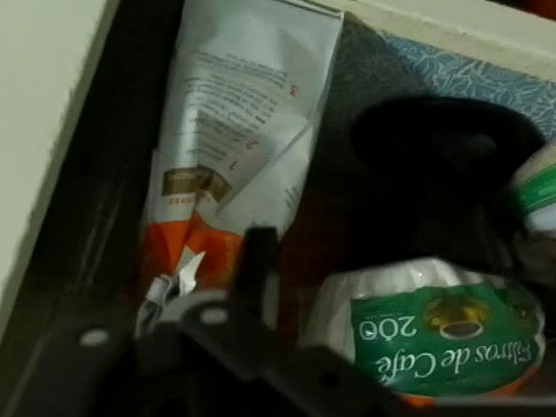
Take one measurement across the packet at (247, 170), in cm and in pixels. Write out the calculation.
Actual size ≈ 6.4 cm
Endpoints: (156, 150), (302, 182)
Size in pixels = sqrt((302 - 156)^2 + (182 - 150)^2) = 149 px
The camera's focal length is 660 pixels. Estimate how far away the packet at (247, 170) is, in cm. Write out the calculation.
Depth = focal length * actual size / size in pixels = 660 * 6.4 / 149 = 28.3 cm
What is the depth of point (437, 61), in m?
0.33
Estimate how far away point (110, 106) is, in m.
0.42
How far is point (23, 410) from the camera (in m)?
0.09
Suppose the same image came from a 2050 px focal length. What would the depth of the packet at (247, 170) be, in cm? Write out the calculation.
Depth = focal length * actual size / size in pixels = 2050 * 6.4 / 149 = 88.1 cm
